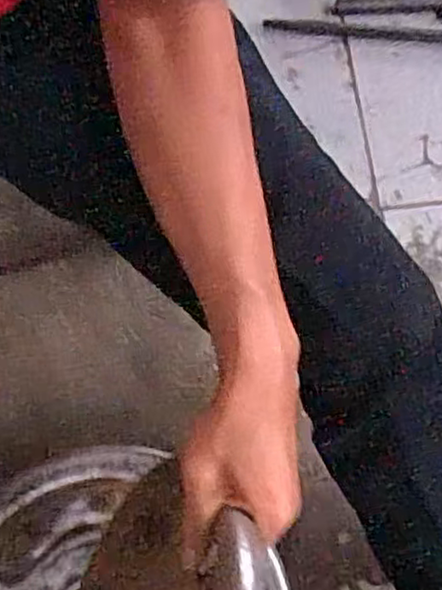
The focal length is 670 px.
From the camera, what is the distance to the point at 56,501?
581mm

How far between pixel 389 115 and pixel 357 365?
468 mm

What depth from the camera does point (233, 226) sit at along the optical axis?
0.387m

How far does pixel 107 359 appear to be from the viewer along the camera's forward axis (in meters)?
0.794

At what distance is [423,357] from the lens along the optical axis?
48.7 cm

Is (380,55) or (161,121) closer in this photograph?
(161,121)

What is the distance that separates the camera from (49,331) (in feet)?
2.616

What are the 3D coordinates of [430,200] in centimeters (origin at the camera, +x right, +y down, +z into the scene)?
(26.2, -11.8, 84.0)

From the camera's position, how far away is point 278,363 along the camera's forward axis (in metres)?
0.380

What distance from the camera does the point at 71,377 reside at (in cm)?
78.8

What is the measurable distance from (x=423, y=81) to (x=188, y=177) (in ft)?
1.972

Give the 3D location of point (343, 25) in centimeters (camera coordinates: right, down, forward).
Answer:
(16.1, -35.5, 88.8)

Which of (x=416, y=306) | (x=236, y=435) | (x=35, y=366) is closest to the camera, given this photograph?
(x=236, y=435)

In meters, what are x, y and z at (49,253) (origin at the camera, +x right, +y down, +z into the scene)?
(-0.208, -0.050, 0.811)

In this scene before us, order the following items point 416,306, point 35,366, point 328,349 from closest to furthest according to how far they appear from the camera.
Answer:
point 416,306 < point 328,349 < point 35,366

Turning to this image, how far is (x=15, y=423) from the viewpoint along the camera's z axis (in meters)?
0.764

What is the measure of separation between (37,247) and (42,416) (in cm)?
20.2

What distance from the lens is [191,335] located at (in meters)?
0.784

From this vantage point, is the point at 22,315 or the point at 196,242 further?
the point at 22,315

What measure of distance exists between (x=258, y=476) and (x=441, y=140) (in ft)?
2.065

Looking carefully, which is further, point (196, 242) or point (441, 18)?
point (441, 18)

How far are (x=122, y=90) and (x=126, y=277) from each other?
424 mm

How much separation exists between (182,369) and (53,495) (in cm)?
23.9
